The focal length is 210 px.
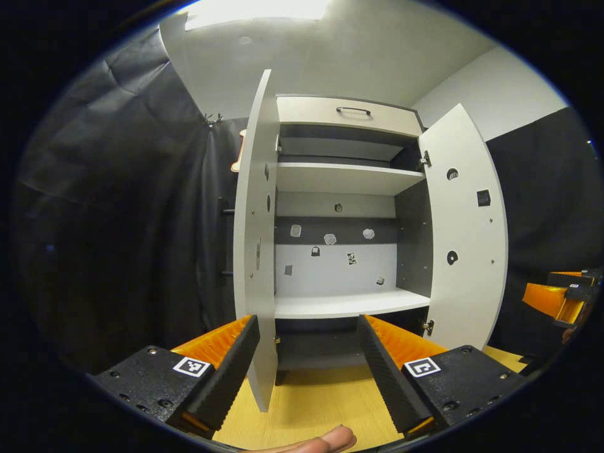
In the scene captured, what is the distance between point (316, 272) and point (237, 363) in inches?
28.13

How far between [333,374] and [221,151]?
1.161 metres

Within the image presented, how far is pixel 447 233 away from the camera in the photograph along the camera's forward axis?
0.452 meters

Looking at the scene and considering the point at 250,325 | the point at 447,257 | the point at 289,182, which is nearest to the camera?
the point at 250,325

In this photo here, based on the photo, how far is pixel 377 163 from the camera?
2.529 ft

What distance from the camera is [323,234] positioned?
2.597 ft

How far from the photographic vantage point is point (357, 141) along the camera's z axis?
23.66 inches

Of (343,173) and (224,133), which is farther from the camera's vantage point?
(224,133)

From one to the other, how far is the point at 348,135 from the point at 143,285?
0.948 m

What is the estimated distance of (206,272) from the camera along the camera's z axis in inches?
32.59

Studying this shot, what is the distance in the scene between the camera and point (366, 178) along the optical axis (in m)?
0.591

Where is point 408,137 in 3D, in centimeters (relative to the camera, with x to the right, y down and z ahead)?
(33.7, -32.6, 52.0)

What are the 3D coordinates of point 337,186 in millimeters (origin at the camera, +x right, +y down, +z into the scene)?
(127, -163, 700)

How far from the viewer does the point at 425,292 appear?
0.541m

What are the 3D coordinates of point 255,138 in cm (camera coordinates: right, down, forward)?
(-6.9, -14.6, 26.3)

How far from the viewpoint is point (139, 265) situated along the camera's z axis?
1.849 feet

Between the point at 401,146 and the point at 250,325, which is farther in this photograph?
the point at 401,146

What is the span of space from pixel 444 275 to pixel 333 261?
43.8 centimetres

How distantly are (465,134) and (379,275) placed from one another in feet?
2.253

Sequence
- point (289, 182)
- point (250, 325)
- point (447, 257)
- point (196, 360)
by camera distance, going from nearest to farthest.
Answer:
point (196, 360) < point (250, 325) < point (447, 257) < point (289, 182)

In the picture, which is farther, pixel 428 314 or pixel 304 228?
pixel 304 228

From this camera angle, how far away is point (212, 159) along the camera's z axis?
0.876m

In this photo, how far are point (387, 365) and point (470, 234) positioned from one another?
0.473 meters
